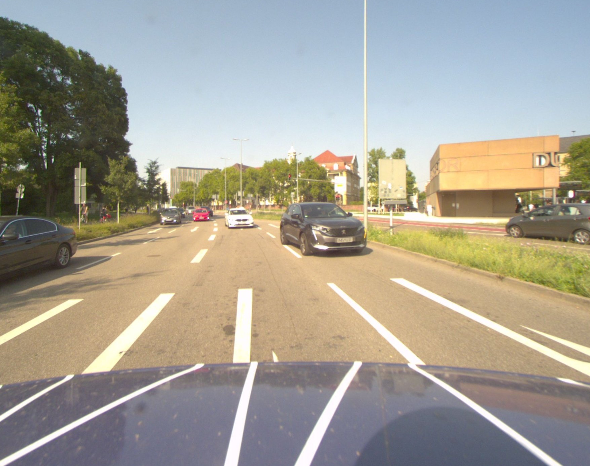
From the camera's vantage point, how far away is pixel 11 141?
30.2ft

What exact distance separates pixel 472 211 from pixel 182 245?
33.1 metres

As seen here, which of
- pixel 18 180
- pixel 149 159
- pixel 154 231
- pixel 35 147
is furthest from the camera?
pixel 149 159

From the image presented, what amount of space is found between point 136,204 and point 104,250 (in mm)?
59186

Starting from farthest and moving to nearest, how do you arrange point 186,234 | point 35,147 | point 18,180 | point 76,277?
1. point 186,234
2. point 35,147
3. point 18,180
4. point 76,277

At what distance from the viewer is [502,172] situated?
31.6m

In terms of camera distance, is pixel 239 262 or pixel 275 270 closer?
pixel 275 270

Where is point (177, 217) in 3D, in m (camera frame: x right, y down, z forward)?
(-11.24, -1.43, 27.61)

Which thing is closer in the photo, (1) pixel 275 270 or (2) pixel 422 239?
(1) pixel 275 270

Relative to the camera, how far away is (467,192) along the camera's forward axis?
3584 centimetres

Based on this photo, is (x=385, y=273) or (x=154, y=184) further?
(x=154, y=184)

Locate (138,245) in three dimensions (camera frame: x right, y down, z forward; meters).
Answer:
(-7.37, 0.58, 13.48)

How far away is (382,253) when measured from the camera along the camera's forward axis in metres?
10.4

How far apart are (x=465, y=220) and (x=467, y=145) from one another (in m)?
7.51

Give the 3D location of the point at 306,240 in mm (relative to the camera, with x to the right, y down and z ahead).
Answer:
(251, 219, 9354)

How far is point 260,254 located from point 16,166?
925cm

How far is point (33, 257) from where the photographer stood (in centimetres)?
645

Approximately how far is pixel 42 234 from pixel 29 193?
36661 millimetres

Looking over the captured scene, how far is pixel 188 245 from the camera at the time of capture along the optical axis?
13037 mm

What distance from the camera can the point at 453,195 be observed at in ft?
119

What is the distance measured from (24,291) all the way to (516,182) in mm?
36908

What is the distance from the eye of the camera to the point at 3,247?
5.49 metres

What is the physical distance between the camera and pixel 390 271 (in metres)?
7.85
